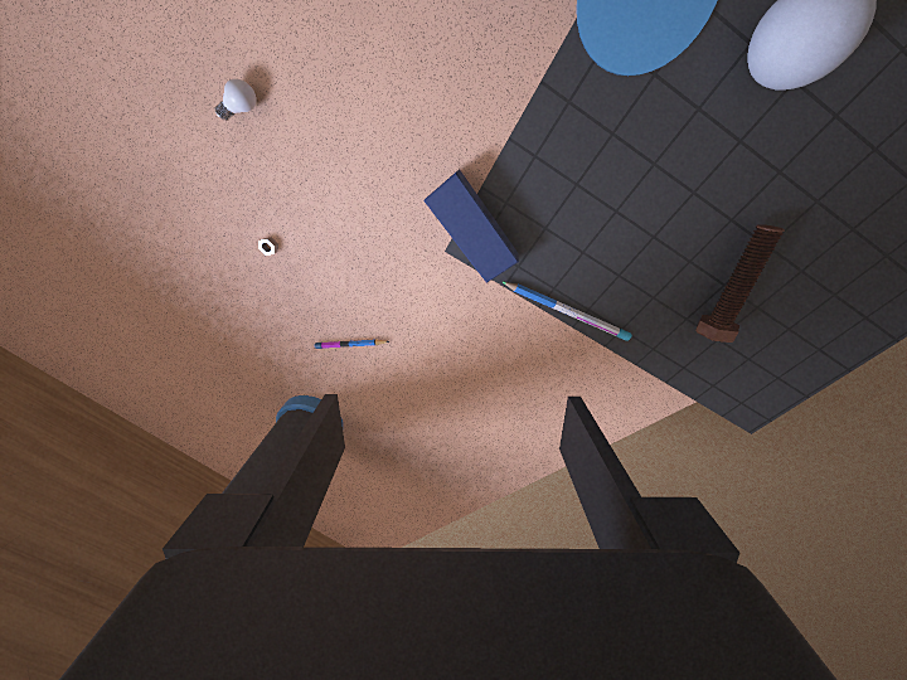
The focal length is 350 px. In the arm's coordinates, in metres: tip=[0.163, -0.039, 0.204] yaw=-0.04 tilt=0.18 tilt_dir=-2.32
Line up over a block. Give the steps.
Block: at (473, 227)
Going straight down, the gripper lands at: (484, 237)
Error right in the image: about -0.010 m
Error up in the image: about 0.009 m
Image right, in the arm's axes = (cos(yaw), sin(yaw)) = (cos(-0.04), sin(-0.04)) = (0.999, -0.040)
Image up, in the arm's axes = (-sin(yaw), cos(yaw)) = (0.040, 0.999)
Move = error right * image right + error up * image up = -0.010 * (0.999, -0.040) + 0.009 * (0.040, 0.999) = (-0.010, 0.009) m
New position = tip + move = (0.163, -0.039) + (-0.010, 0.009) = (0.153, -0.030) m
Length of the move = sqrt((-0.010)^2 + 0.009^2) = 0.013 m
Lined up before the move (within 0.02 m)? 0.013 < 0.02, so yes
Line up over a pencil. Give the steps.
Pencil: at (570, 311)
Going straight down, the gripper lands at: (484, 237)
Error right in the image: about 0.091 m
Error up in the image: about -0.076 m
Image right, in the arm's axes = (cos(yaw), sin(yaw)) = (cos(-0.04), sin(-0.04)) = (0.999, -0.040)
Image up, in the arm's axes = (-sin(yaw), cos(yaw)) = (0.040, 0.999)
Move = error right * image right + error up * image up = 0.091 * (0.999, -0.040) + (-0.076) * (0.040, 0.999) = (0.088, -0.080) m
New position = tip + move = (0.163, -0.039) + (0.088, -0.080) = (0.251, -0.119) m
Length of the move = sqrt(0.088^2 + (-0.080)^2) = 0.119 m
Lined up before the move (within 0.02 m)? 0.119 >= 0.02, so no
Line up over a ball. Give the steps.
Ball: at (806, 39)
Going straight down, the gripper lands at: (484, 237)
Error right in the image: about 0.182 m
Error up in the image: about 0.129 m
Image right, in the arm's axes = (cos(yaw), sin(yaw)) = (cos(-0.04), sin(-0.04)) = (0.999, -0.040)
Image up, in the arm's axes = (-sin(yaw), cos(yaw)) = (0.040, 0.999)
Move = error right * image right + error up * image up = 0.182 * (0.999, -0.040) + 0.129 * (0.040, 0.999) = (0.187, 0.122) m
New position = tip + move = (0.163, -0.039) + (0.187, 0.122) = (0.350, 0.083) m
Length of the move = sqrt(0.187^2 + 0.122^2) = 0.223 m
Lined up before the move (within 0.02 m)? 0.223 >= 0.02, so no
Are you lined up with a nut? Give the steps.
Nut: at (266, 248)
Going straight down, the gripper lands at: (484, 237)
Error right in the image: about -0.230 m
Error up in the image: about -0.028 m
Image right, in the arm's axes = (cos(yaw), sin(yaw)) = (cos(-0.04), sin(-0.04)) = (0.999, -0.040)
Image up, in the arm's axes = (-sin(yaw), cos(yaw)) = (0.040, 0.999)
Move = error right * image right + error up * image up = -0.230 * (0.999, -0.040) + (-0.028) * (0.040, 0.999) = (-0.231, -0.019) m
New position = tip + move = (0.163, -0.039) + (-0.231, -0.019) = (-0.068, -0.058) m
Length of the move = sqrt((-0.231)^2 + (-0.019)^2) = 0.232 m
Lined up (within 0.02 m)? 0.232 >= 0.02, so no
